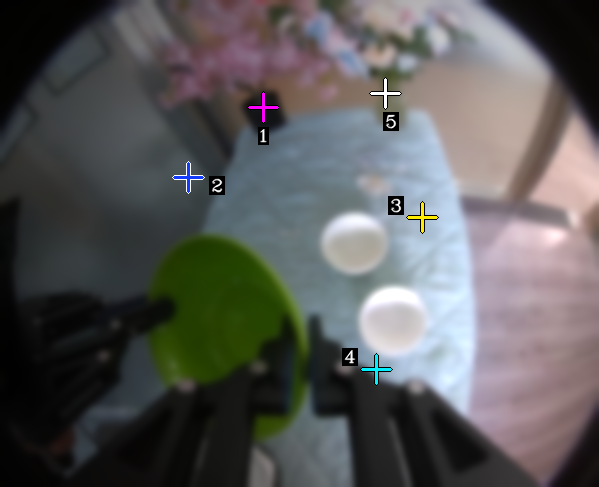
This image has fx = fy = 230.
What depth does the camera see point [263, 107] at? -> 0.609 meters
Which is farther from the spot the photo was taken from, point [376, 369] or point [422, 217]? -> point [422, 217]
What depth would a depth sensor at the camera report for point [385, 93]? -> 0.503 meters
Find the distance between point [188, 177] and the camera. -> 0.873 meters
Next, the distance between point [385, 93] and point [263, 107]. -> 0.354 meters
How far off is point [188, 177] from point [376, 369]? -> 0.947 meters
